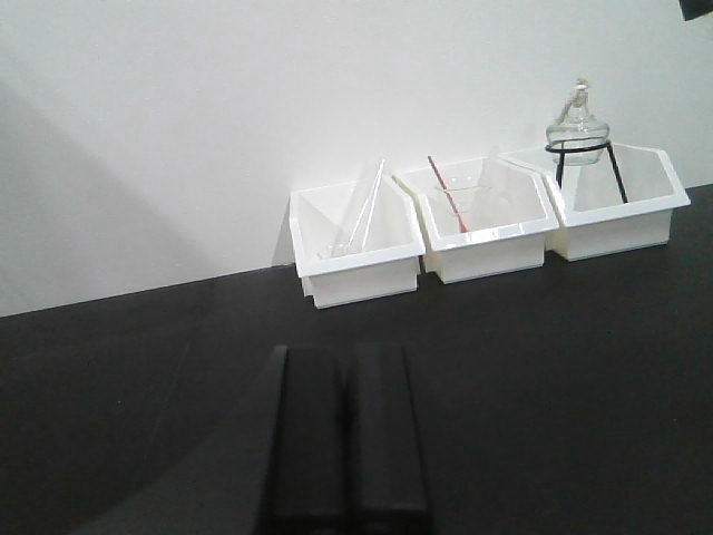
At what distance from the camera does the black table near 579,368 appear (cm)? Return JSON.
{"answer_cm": 46.4}

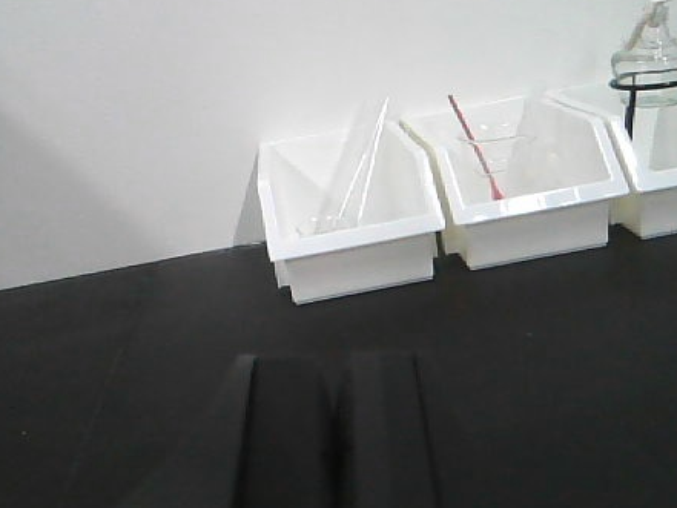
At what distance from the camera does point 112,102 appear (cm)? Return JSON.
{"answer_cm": 80.8}

